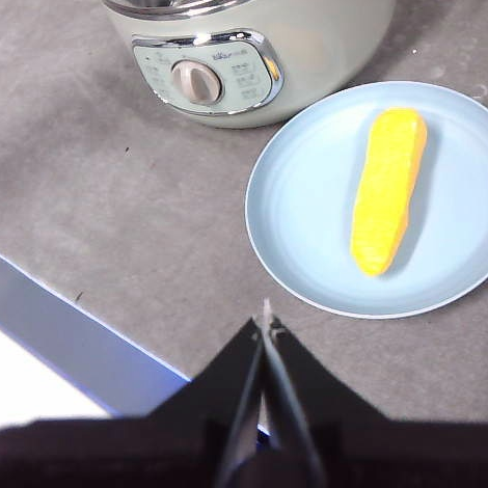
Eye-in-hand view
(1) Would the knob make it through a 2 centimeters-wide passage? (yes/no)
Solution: No.
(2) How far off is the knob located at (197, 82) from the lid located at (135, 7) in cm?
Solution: 6.7 centimeters.
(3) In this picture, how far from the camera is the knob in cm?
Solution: 35.6 centimeters.
